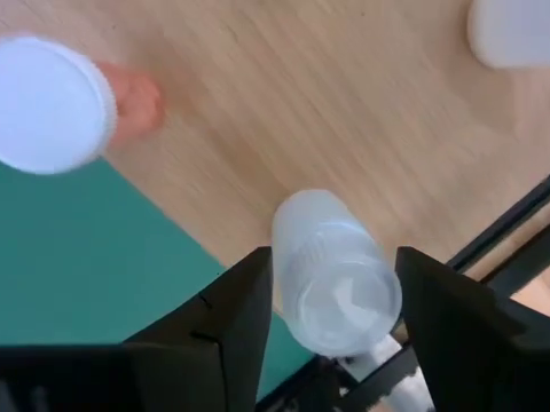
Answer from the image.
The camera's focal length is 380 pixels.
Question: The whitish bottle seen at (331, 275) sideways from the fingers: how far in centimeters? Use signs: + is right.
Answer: -0.5

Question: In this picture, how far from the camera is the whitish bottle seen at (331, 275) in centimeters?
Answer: 9.2

